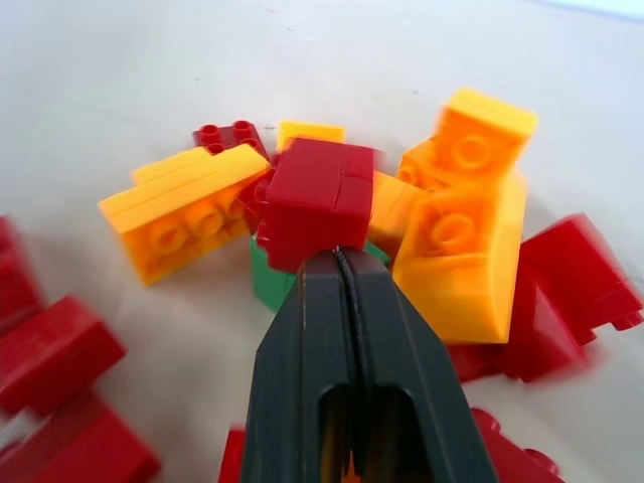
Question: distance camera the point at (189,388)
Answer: 122mm

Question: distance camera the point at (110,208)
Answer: 131mm

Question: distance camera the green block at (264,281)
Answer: 135mm

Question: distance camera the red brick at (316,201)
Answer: 106mm

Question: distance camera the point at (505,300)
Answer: 111mm

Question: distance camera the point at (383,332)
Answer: 63mm

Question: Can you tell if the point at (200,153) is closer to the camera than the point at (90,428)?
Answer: Nope

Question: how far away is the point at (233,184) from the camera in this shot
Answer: 144mm

